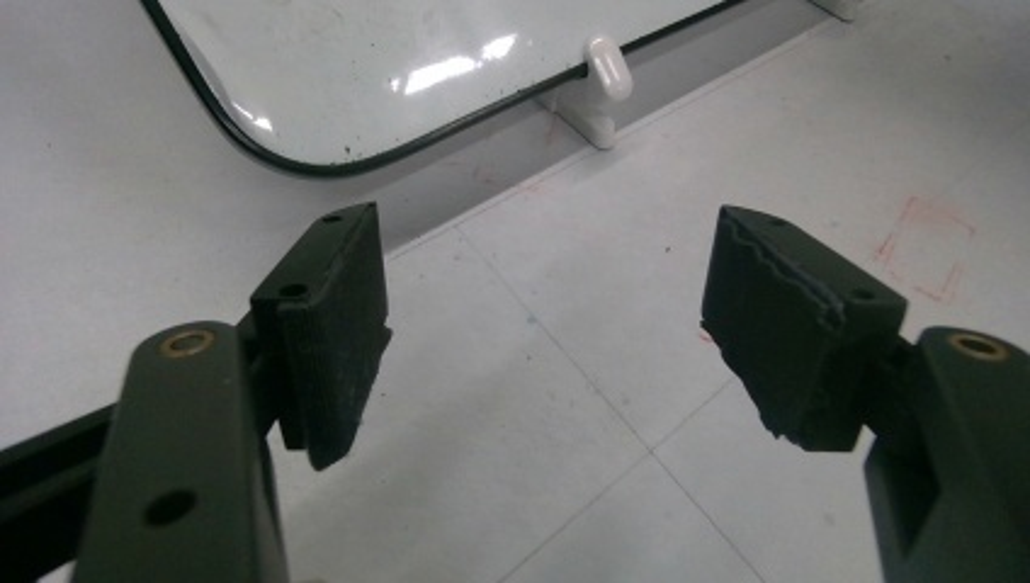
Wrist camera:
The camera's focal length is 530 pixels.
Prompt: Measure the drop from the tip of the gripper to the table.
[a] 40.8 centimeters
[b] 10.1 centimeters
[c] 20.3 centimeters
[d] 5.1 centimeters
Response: d

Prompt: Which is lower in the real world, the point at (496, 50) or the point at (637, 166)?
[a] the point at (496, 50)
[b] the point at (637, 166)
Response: b

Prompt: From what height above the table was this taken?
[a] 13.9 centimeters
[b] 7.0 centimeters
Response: a

